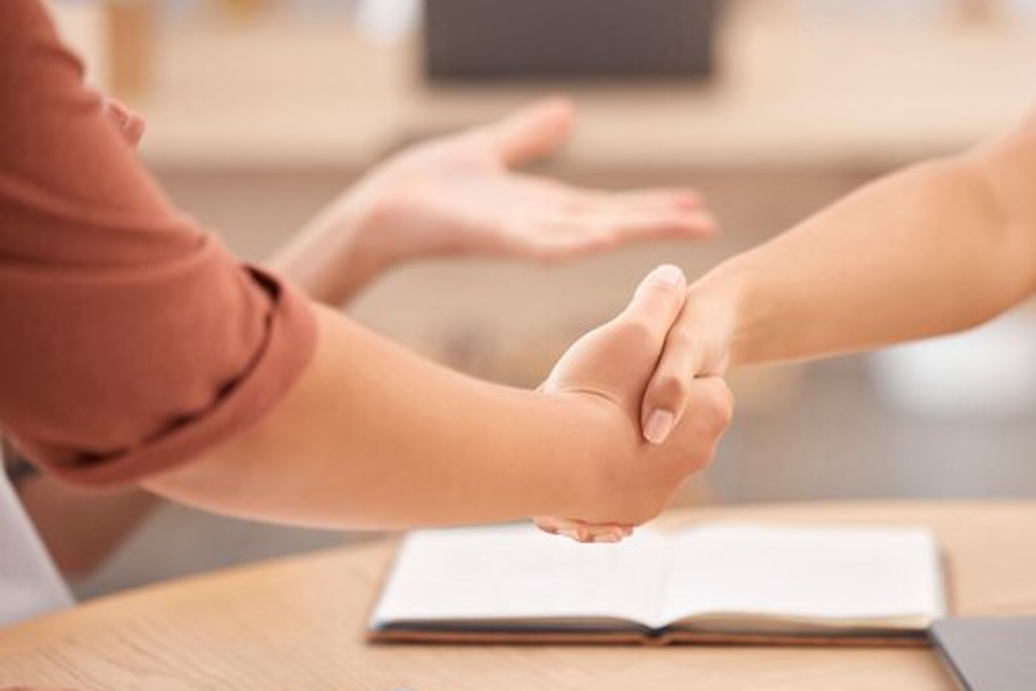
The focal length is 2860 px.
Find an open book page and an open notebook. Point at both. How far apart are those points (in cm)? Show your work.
Open book page: pixel (521, 580), depth: about 143.6 cm
Open notebook: pixel (662, 585), depth: about 143.1 cm
Offset across the image: about 7.1 cm
Depth offset = 143.6 - 143.1 = 0.5 cm
Straight-line distance = sqrt(offset across the image^2 + depth offset^2) = sqrt(7.1^2 + 0.5^2) = 7.1 cm
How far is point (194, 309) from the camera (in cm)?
105.2
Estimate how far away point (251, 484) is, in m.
1.099
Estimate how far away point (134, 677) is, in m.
1.328
